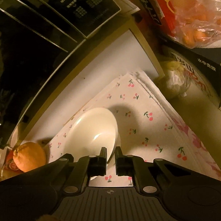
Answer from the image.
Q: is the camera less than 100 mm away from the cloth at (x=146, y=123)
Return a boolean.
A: false
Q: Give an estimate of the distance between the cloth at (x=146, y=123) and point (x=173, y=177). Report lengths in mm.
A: ~142 mm
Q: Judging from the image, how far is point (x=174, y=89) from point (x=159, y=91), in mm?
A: ~279 mm
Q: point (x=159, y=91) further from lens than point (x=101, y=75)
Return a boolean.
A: false
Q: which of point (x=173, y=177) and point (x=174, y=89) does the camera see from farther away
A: point (x=174, y=89)
